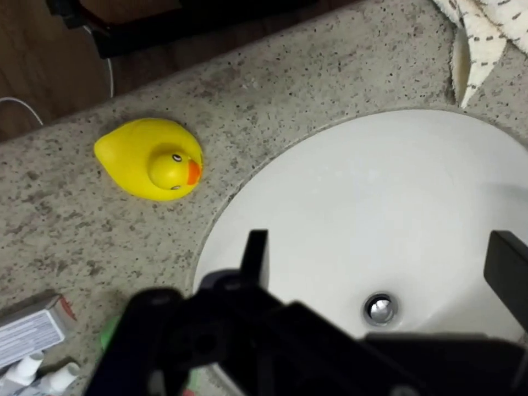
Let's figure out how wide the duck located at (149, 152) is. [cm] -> 7.7 cm
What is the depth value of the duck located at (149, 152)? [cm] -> 34.2 cm
